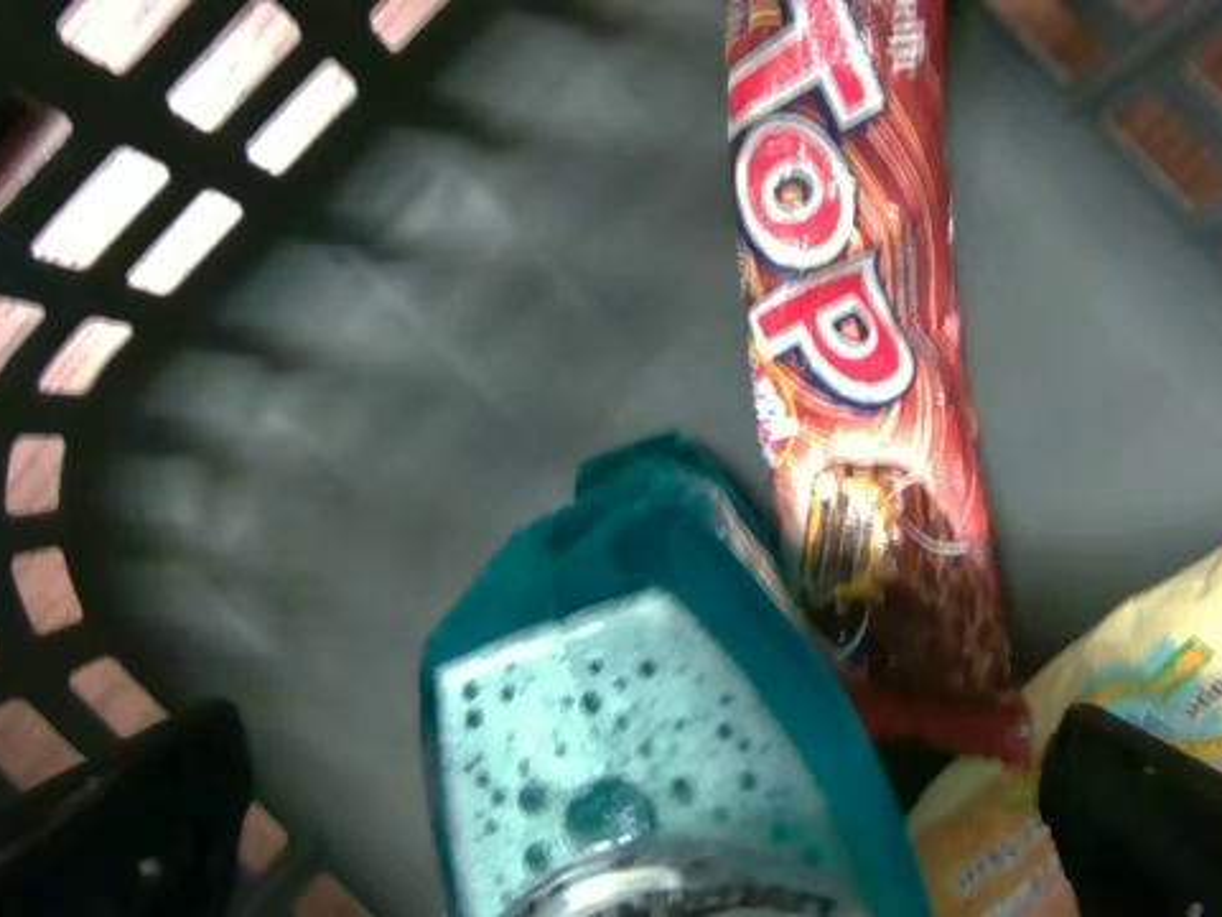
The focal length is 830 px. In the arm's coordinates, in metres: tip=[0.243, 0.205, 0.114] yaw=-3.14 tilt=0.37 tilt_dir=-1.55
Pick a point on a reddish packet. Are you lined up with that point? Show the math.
Reddish packet: pixel (869, 424)
Going straight down, the gripper lands at: (638, 569)
Error right in the picture ≈ 0.048 m
Error up in the picture ≈ 0.035 m
Picture right, in the arm's axes = (cos(yaw), sin(yaw)) = (cos(-3.14), sin(-3.14)) = (-1.000, -0.002)
Picture up, in the arm's axes = (-sin(yaw), cos(yaw)) = (0.002, -1.000)
Move = error right × picture right + error up × picture up = 0.048 × (-1.000, -0.002) + 0.035 × (0.002, -1.000) = (-0.048, -0.035) m
New position = tip + move = (0.243, 0.205) + (-0.048, -0.035) = (0.195, 0.170) m
Distance to move = √((-0.048)² + (-0.035)²) = 0.059 m
Lined up (within 0.02 m)? 0.059 ≥ 0.02, so no
